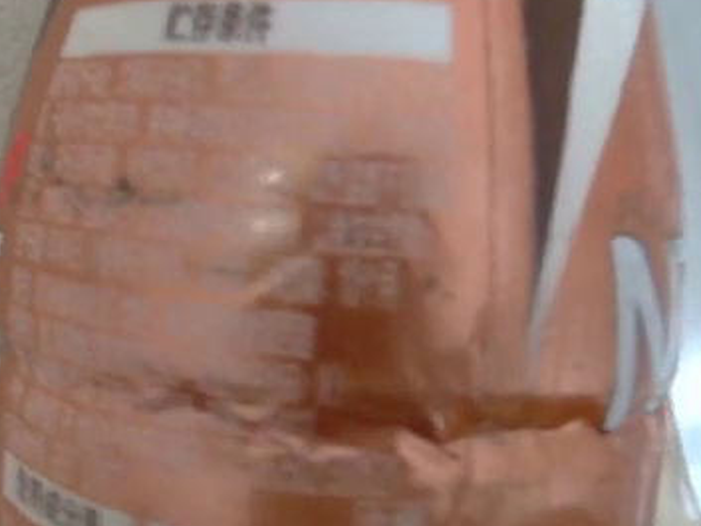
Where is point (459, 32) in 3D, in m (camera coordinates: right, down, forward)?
(0.007, -0.016, 0.056)

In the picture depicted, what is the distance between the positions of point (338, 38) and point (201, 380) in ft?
0.084

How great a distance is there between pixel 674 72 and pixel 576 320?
0.068 m

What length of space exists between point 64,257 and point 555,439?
3.9 cm

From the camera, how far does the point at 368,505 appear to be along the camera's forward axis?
5.2cm

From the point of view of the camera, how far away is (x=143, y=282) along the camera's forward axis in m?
0.055

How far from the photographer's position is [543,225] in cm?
5.7

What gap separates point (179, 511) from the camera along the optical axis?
52mm

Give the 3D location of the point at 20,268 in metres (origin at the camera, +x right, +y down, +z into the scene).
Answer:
(-0.027, 0.000, 0.061)

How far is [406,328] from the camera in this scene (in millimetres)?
53

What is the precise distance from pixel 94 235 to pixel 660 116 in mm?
46

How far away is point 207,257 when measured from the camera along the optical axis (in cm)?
5.4

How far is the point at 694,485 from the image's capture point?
5.15 inches

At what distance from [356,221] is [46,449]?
0.030 meters

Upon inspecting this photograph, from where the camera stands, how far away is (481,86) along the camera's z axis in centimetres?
5.6

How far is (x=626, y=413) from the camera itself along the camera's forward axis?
2.42 inches

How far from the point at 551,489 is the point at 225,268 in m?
0.028

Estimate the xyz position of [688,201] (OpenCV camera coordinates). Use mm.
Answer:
(48, -9, 118)
